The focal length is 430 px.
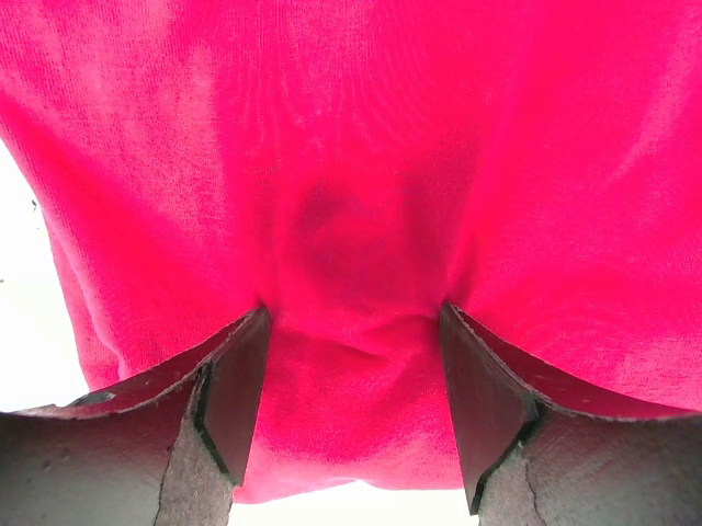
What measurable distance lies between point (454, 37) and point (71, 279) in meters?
0.135

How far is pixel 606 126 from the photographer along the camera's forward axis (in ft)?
0.372

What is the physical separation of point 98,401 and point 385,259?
3.19 inches

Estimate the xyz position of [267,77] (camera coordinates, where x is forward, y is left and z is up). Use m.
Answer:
(0.110, 0.023, 0.048)

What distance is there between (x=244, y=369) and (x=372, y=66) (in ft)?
0.286

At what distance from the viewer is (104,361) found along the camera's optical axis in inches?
5.71

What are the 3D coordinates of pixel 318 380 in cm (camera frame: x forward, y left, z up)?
(14.5, 1.3, -3.9)

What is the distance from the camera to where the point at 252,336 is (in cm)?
12.6

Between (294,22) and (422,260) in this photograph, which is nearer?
(294,22)

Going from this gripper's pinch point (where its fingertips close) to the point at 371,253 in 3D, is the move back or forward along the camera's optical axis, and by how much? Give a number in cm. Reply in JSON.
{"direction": "back", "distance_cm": 2.1}

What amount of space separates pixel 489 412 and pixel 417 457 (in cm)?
7.1

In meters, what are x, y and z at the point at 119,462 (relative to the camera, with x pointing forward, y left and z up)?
(0.057, 0.032, -0.027)

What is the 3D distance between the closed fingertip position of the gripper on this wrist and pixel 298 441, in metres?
0.047

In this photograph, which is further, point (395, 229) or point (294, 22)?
point (395, 229)

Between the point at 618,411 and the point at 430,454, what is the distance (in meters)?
0.104

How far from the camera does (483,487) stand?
101 millimetres

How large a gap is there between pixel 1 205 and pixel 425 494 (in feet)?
0.652

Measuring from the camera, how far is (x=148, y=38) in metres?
0.107

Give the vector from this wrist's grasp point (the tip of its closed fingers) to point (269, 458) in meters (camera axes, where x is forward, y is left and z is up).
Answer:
(0.004, 0.030, -0.051)

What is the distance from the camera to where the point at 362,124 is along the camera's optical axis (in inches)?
4.49

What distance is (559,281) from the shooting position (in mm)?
133

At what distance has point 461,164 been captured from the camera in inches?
4.64

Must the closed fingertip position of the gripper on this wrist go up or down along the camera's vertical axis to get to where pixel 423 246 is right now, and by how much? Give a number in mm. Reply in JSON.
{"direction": "up", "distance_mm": 24}

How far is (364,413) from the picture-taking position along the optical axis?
14.7 centimetres

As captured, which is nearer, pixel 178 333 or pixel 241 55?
pixel 241 55
